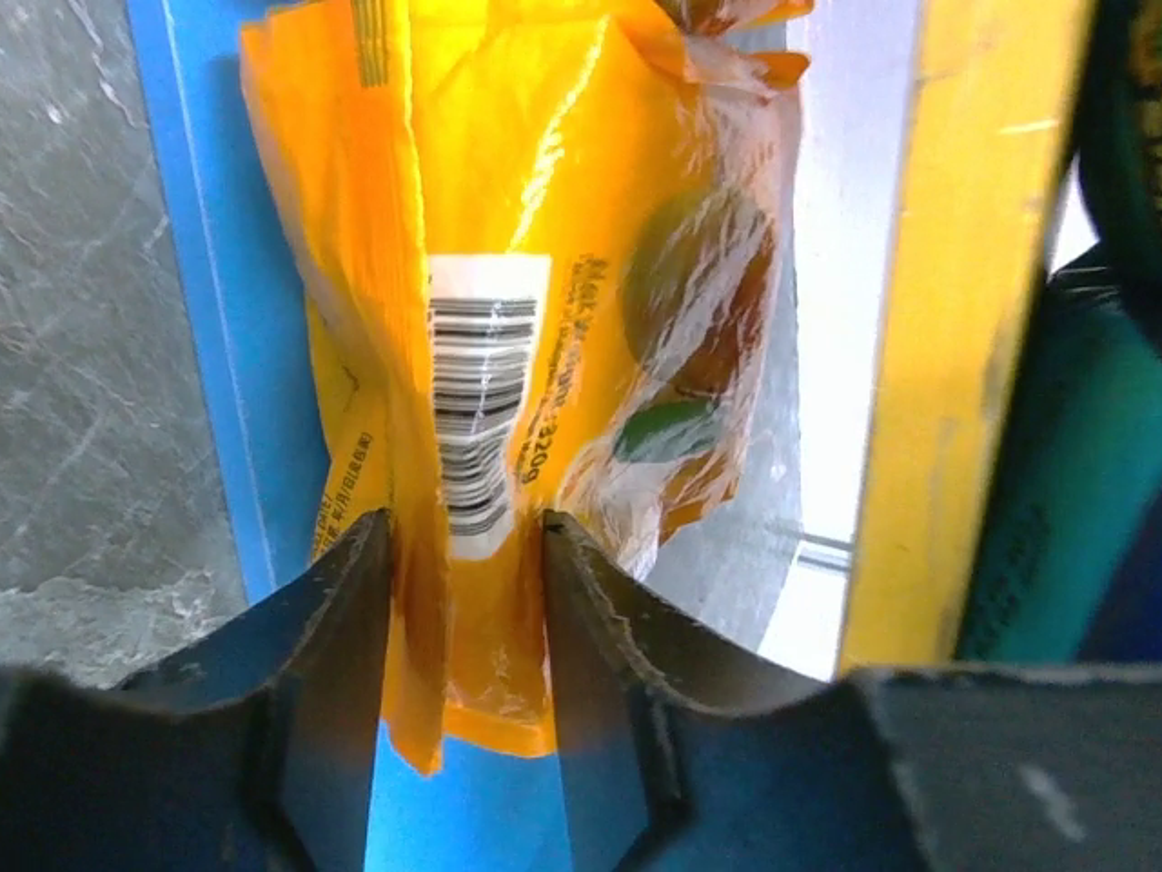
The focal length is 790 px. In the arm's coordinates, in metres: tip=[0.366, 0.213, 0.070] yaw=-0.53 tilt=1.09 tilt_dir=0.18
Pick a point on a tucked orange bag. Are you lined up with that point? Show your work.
Tucked orange bag: pixel (527, 149)
Spot straight below the gripper: (265, 473)
Error right in the picture ≈ -0.008 m, ignoring height (the point only appears right of the landing spot because of the viewpoint)
Error up in the picture ≈ 0.066 m
Picture right, in the arm's axes = (cos(yaw), sin(yaw)) = (cos(-0.53), sin(-0.53)) = (0.863, -0.506)
Picture up, in the arm's axes = (-sin(yaw), cos(yaw)) = (0.506, 0.863)
Move = error right × picture right + error up × picture up = -0.008 × (0.863, -0.506) + 0.066 × (0.506, 0.863) = (0.026, 0.061) m
New position = tip + move = (0.366, 0.213) + (0.026, 0.061) = (0.392, 0.274) m
Length of the move = √(0.026² + 0.061²) = 0.066 m
Lined up (within 0.02 m)? 0.066 ≥ 0.02, so no
